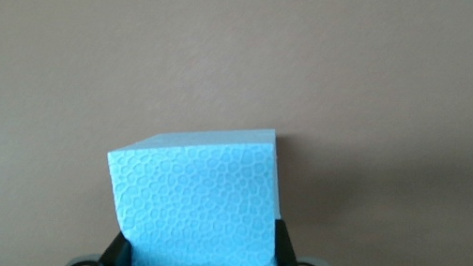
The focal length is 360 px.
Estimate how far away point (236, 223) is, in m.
0.12
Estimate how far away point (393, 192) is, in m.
0.20
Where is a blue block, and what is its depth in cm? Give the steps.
Location: (195, 193)
Opposite edges: (120, 227), (274, 220)
Apparent size = sqrt((274 - 120)^2 + (227 - 220)^2) = 154 px
Real size: about 5.5 cm
Depth = focal length * real size / apparent size = 360 * 5.5 / 154 = 12.9 cm
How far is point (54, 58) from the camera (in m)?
0.24
